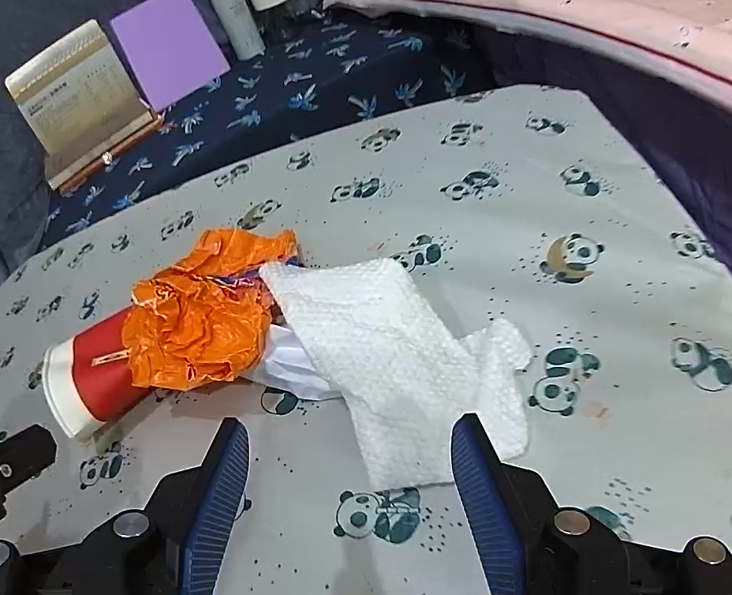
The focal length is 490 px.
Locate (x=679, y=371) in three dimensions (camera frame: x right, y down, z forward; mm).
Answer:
(137, 31, 180)

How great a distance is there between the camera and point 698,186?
51.3cm

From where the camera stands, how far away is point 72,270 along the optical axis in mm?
431

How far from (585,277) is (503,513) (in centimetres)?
18.1

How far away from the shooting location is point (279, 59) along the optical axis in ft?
2.561

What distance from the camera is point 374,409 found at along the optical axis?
0.194 meters

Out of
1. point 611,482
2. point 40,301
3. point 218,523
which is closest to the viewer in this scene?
point 218,523

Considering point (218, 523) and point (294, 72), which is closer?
point (218, 523)

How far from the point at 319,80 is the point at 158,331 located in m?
0.515

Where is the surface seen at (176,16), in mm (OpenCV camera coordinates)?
(-354, -537, 768)

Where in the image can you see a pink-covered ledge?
(702, 16)

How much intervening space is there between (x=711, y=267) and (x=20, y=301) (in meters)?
0.604

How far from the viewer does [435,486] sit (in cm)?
18.6

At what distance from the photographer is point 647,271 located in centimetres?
22.3

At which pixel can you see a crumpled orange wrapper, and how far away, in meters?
(205, 316), 0.233 meters

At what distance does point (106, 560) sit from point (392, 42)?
0.753 m

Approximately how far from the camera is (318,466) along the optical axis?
0.208 meters

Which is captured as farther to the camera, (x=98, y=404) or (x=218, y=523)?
(x=98, y=404)

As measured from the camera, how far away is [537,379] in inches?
8.03

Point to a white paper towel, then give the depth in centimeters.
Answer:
(394, 355), 20.4 centimeters
